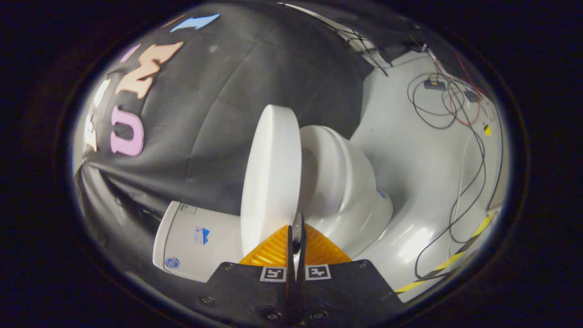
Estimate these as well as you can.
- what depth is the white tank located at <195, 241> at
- Estimated at 32.4cm.
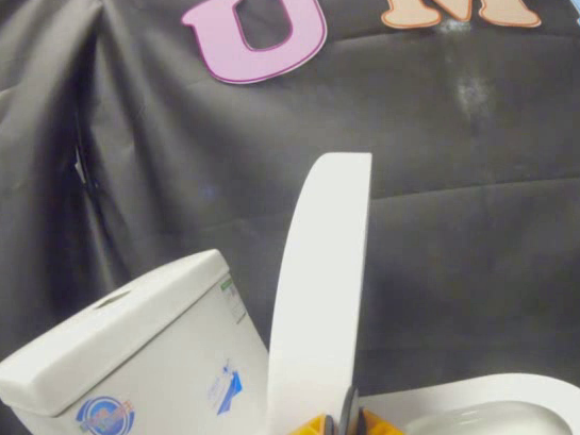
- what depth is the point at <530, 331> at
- Estimated at 58.5cm.
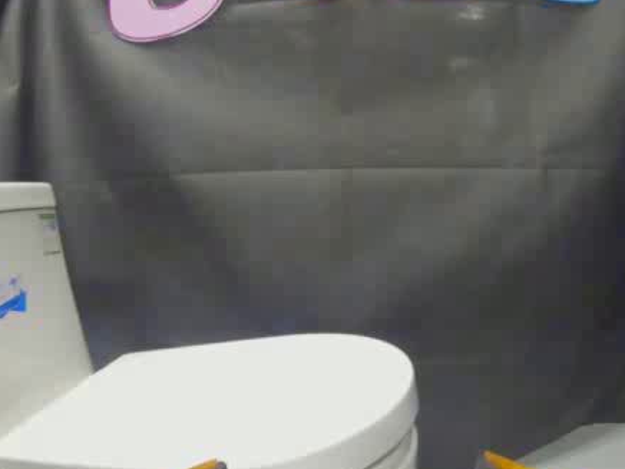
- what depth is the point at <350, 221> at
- Estimated at 80.2cm.
